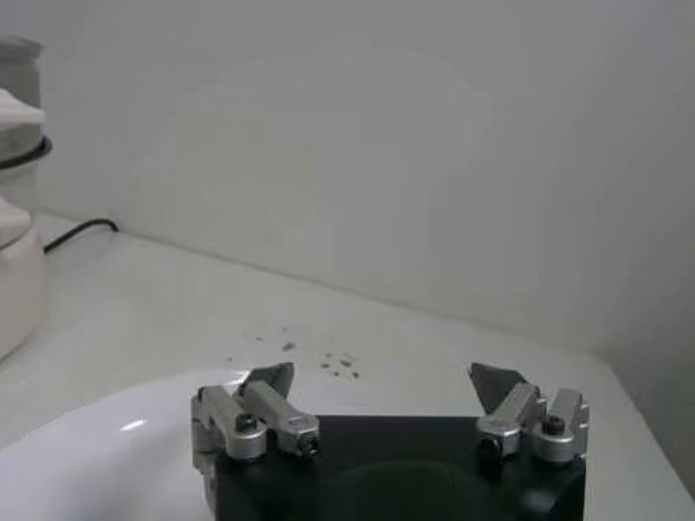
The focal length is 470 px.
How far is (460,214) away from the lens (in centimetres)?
50.1

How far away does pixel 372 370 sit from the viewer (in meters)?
0.42

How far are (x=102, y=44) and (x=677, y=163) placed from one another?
24.81 inches

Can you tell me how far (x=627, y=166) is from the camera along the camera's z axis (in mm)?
447

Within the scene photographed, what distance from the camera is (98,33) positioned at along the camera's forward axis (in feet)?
1.81

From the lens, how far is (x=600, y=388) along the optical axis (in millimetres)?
449

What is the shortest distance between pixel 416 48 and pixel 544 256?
9.88 inches

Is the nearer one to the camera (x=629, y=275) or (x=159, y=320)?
(x=159, y=320)

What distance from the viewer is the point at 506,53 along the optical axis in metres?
0.44

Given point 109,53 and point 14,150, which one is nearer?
point 14,150

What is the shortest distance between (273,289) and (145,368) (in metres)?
0.19

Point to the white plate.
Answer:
(89, 455)

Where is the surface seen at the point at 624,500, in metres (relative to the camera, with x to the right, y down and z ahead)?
(0.194, 0.168, 0.318)

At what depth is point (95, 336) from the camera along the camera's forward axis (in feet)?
1.32

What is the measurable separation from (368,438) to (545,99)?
0.41 meters

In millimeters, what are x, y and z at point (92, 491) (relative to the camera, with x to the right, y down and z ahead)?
(-138, 125, 254)

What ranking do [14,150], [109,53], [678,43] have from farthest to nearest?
[109,53] → [678,43] → [14,150]

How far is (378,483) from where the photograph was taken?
0.422ft
